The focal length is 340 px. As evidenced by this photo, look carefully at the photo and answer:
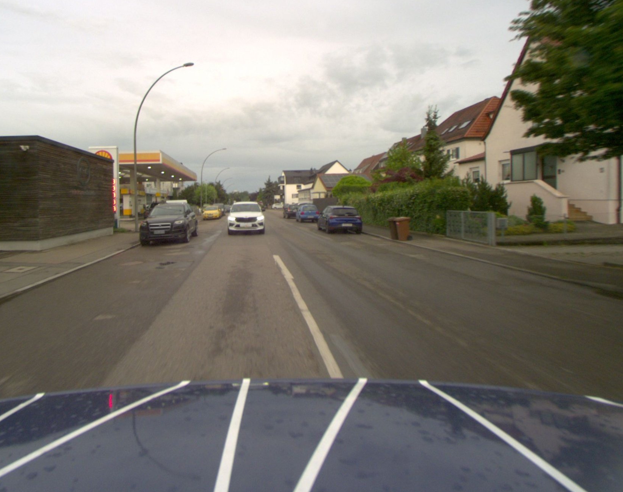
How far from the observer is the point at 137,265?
9.26 meters

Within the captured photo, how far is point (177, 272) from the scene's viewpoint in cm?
848

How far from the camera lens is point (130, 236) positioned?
16021 mm

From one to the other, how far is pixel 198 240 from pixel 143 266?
252 inches

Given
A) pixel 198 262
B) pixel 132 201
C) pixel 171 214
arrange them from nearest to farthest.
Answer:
pixel 198 262
pixel 171 214
pixel 132 201

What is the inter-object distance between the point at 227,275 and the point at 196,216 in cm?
947

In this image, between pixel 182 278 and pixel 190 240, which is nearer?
pixel 182 278

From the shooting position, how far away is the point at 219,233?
18848mm

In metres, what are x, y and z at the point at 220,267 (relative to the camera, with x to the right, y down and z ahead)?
(-2.39, 0.58, 8.99)

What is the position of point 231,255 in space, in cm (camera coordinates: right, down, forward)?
(-251, 34, 1085)

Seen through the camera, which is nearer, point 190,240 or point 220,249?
point 220,249

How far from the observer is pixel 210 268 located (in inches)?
347

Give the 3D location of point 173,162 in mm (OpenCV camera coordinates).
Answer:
(-12644, -7642, 29743)

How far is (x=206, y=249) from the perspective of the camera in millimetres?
12250

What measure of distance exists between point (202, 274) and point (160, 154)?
2128 centimetres

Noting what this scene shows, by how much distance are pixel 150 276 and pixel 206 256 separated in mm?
2909

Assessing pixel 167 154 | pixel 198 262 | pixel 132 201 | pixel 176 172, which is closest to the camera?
pixel 198 262

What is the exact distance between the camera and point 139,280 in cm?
752

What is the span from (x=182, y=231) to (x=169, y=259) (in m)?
2.99

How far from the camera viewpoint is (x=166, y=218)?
521 inches

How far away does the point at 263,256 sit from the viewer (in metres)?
10.3

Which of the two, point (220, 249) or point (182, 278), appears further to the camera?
point (220, 249)

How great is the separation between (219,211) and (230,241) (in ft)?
70.1
